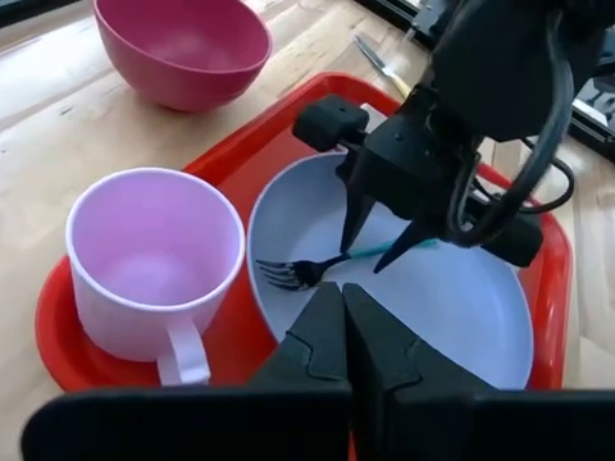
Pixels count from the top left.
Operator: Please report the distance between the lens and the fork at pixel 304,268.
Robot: 325 mm
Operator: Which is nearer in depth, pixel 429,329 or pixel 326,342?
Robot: pixel 326,342
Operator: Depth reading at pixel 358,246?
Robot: 368 mm
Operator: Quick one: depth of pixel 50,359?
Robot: 220 mm
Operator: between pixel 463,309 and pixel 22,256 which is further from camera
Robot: pixel 463,309
